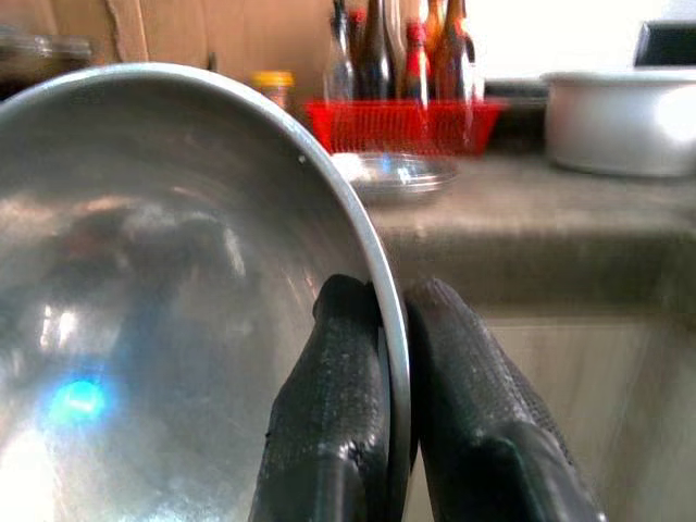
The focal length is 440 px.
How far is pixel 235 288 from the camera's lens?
0.125 metres

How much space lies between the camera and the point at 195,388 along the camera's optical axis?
12.3 cm

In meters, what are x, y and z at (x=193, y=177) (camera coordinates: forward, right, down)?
(0.123, -0.044, -0.022)

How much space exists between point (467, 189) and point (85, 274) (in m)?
0.433

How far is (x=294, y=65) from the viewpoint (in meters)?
0.859

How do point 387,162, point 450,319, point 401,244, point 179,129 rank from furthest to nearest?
point 387,162
point 401,244
point 179,129
point 450,319

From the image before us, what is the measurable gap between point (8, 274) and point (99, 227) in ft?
0.089

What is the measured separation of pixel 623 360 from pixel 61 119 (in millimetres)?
477

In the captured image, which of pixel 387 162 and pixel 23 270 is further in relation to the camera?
pixel 387 162

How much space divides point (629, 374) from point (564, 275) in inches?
5.28

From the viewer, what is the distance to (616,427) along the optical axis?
45.7 centimetres

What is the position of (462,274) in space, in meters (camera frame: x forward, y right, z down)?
(0.386, 0.098, 0.015)

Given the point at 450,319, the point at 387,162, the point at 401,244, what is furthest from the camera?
the point at 387,162

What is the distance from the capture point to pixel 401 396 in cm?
6.9

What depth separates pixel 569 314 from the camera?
1.324 feet

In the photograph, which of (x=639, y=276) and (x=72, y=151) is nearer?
(x=72, y=151)

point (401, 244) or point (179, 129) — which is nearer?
point (179, 129)

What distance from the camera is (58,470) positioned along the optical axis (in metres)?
0.122

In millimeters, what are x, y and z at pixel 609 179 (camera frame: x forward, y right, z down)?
(568, 334, -100)

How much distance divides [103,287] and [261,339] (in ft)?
0.175

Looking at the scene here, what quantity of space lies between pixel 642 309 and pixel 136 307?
1.404ft

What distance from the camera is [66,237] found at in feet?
0.427

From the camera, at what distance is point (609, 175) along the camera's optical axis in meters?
0.589
